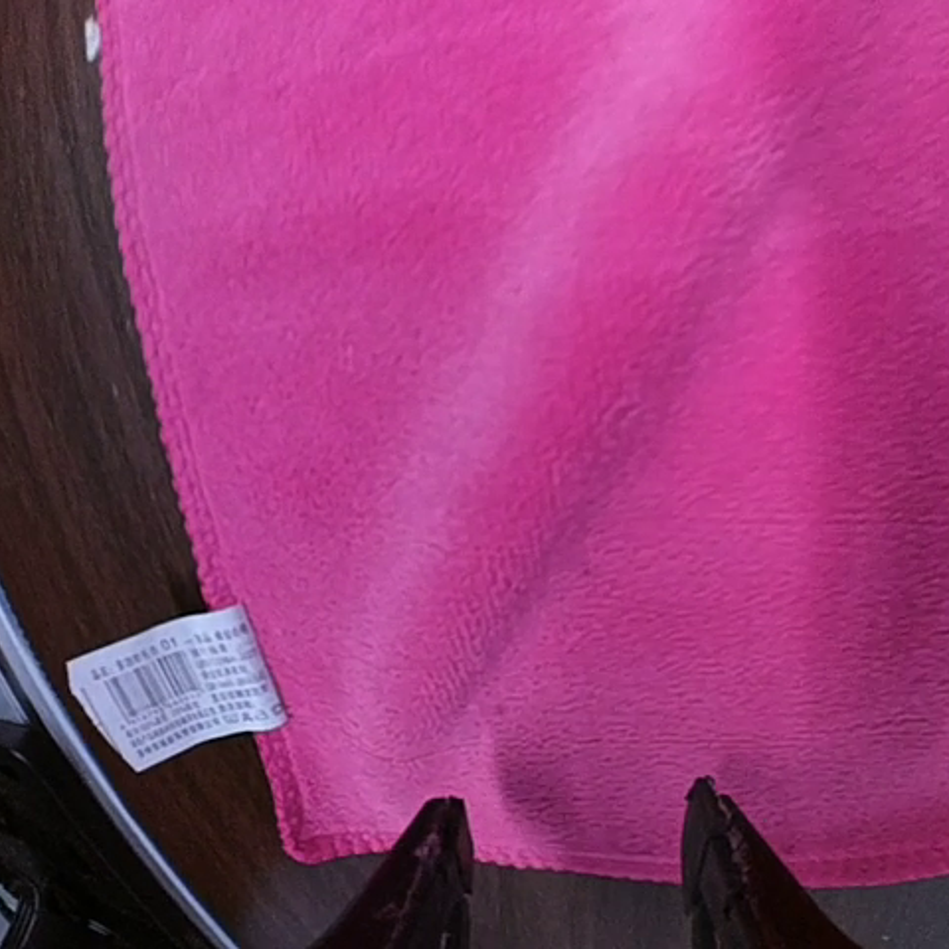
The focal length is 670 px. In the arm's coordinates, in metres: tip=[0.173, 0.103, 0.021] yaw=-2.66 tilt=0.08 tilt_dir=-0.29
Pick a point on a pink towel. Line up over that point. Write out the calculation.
Pink towel: pixel (673, 386)
Spot straight below the gripper: (582, 754)
Gap right in the image ≈ 0.013 m
Gap up in the image ≈ 0.063 m
Image right, in the arm's axes = (cos(yaw), sin(yaw)) = (cos(-2.66), sin(-2.66)) = (-0.886, -0.463)
Image up, in the arm's axes = (-sin(yaw), cos(yaw)) = (0.463, -0.886)
Move = gap right × image right + gap up × image up = 0.013 × (-0.886, -0.463) + 0.063 × (0.463, -0.886) = (0.018, -0.062) m
New position = tip + move = (0.173, 0.103) + (0.018, -0.062) = (0.191, 0.041) m
Distance to move = √(0.018² + (-0.062)²) = 0.065 m
Lined up before the move (within 0.02 m)? 0.065 ≥ 0.02, so no
